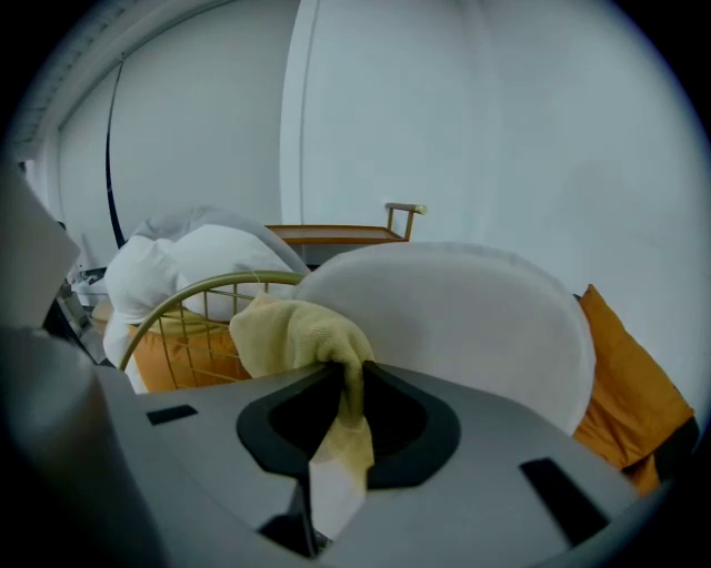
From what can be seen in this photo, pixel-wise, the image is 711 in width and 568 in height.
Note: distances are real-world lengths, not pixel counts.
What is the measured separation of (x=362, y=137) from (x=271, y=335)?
92.1 cm

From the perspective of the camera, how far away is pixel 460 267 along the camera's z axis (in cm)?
9.1

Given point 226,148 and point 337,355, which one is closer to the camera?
point 337,355

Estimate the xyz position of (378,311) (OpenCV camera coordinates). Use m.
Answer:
(0.015, 0.020, 0.110)

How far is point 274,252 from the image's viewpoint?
0.852ft

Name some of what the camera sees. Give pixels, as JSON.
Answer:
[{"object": "wooden rack", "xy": [344, 233]}]

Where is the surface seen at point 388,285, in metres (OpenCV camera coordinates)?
(0.021, 0.003, 0.107)

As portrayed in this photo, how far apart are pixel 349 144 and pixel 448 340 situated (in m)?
0.906

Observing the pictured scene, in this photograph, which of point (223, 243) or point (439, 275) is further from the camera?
point (223, 243)

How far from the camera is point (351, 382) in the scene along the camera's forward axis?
0.096 meters

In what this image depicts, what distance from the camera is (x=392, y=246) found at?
0.375ft

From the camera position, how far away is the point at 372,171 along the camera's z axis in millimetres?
740

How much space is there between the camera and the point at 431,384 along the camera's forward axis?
2.72 inches

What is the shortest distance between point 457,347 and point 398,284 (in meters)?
0.055

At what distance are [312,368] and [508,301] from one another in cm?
12.1

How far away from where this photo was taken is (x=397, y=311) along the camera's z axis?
0.105m

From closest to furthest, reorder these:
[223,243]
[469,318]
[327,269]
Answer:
[469,318]
[327,269]
[223,243]

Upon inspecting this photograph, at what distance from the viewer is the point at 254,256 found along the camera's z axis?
236 mm
